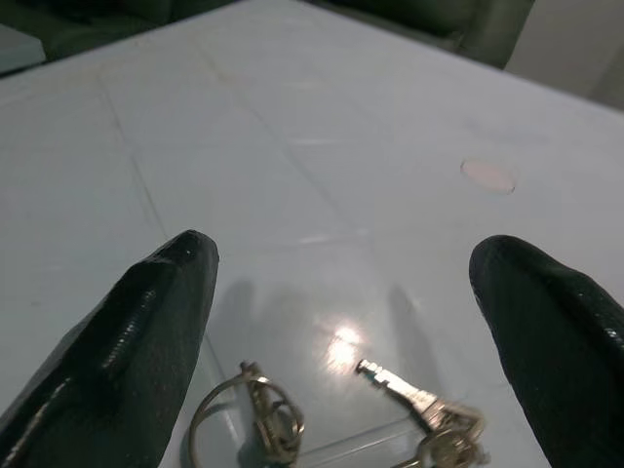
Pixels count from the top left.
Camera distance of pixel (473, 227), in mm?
It's about 281 mm away.
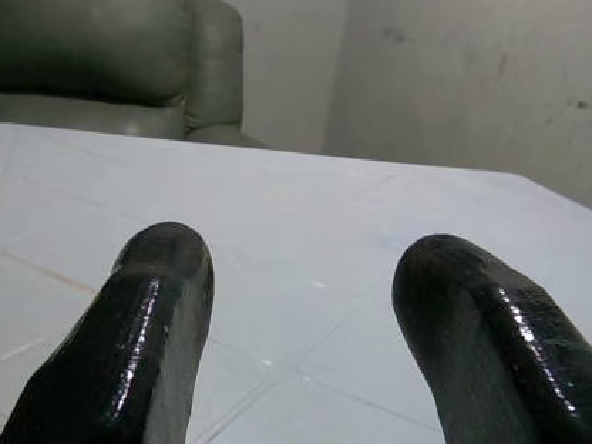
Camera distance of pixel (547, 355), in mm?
It's about 67 mm away.
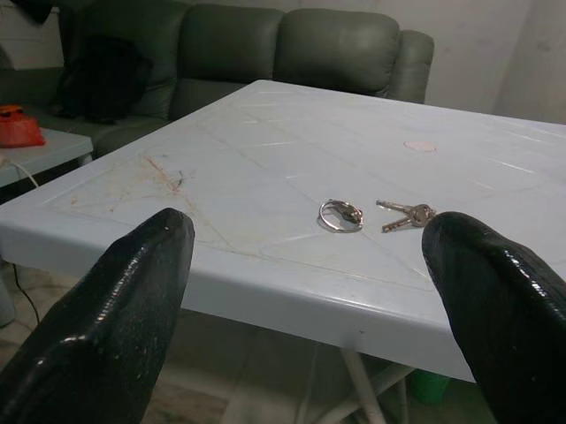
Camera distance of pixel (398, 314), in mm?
It's about 229 mm away.
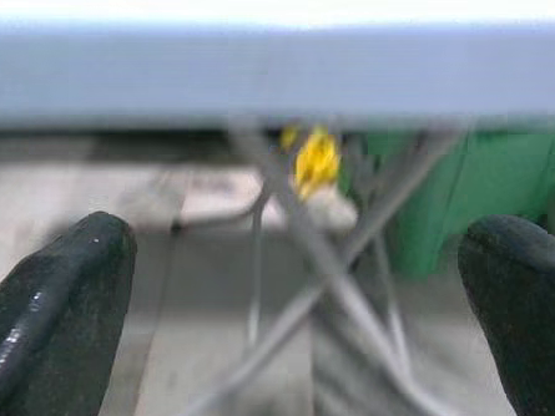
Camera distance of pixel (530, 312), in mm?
It's about 79 mm away.
